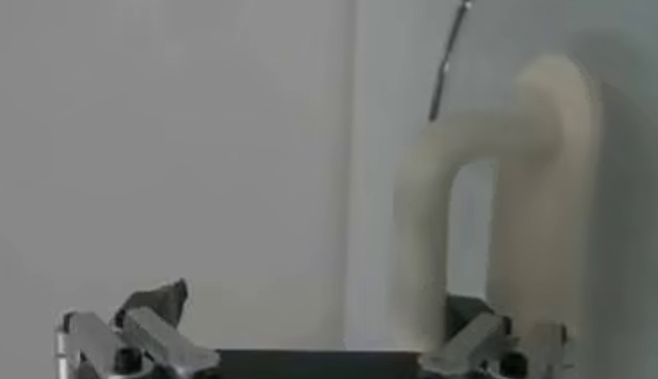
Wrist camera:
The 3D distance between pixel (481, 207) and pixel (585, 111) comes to 5 inches.
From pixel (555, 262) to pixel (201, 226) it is 14 inches.
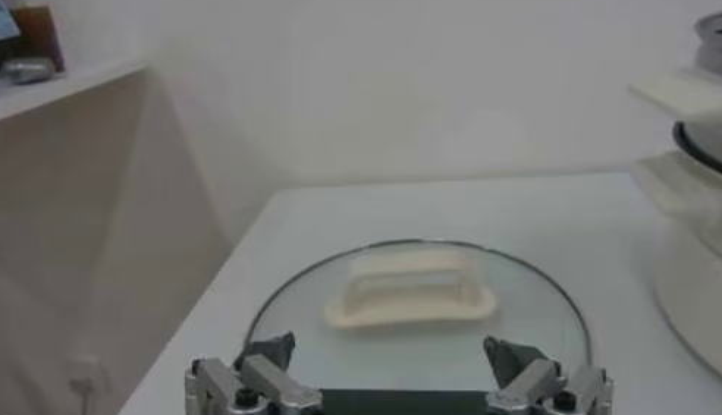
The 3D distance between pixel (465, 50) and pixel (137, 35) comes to 17 inches.
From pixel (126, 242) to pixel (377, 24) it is 22 inches.
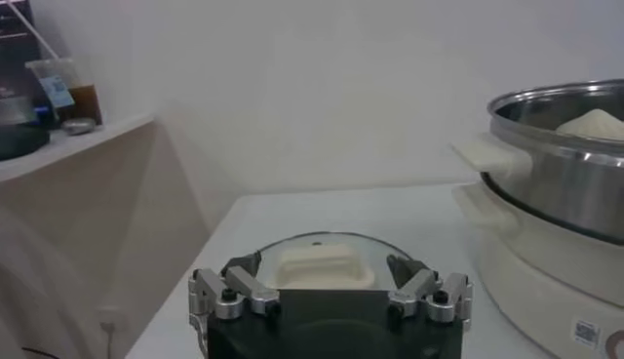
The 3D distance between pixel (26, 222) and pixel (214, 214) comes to 21 inches.
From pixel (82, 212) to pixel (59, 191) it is 3 inches.
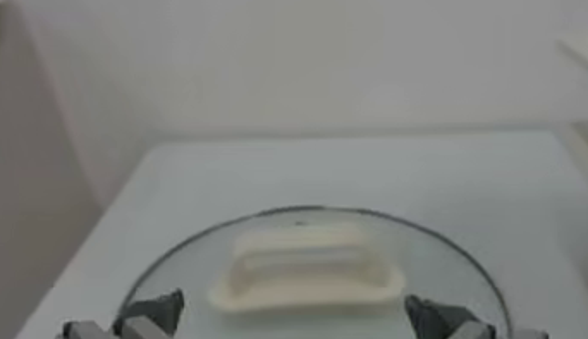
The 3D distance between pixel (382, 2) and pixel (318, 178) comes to 8 inches.
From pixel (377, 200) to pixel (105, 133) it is 15 inches.
